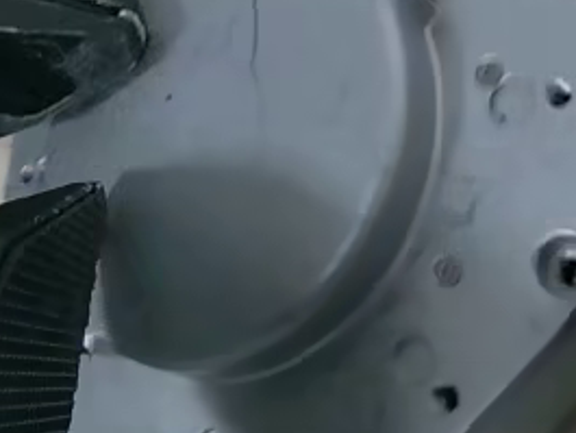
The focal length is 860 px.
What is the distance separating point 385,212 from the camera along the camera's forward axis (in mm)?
87

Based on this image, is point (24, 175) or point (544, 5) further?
point (24, 175)

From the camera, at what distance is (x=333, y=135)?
3.64 inches

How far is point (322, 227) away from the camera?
0.090m

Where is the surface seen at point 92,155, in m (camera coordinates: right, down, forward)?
(-0.027, -0.009, 0.118)

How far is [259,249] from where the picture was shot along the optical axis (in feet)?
0.313

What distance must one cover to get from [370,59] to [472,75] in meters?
0.011

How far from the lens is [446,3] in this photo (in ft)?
0.303

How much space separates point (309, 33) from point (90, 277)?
0.036m

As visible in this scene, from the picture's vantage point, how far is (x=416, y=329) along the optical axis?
3.42 inches

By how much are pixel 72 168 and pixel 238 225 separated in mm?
34

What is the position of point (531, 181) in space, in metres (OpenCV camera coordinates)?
(0.024, -0.003, 0.083)

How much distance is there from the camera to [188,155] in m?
0.107

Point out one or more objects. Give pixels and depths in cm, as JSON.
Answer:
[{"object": "lid", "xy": [346, 177], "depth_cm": 9.0}]

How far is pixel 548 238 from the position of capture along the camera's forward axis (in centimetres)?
8.1

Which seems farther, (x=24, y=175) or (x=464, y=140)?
(x=24, y=175)
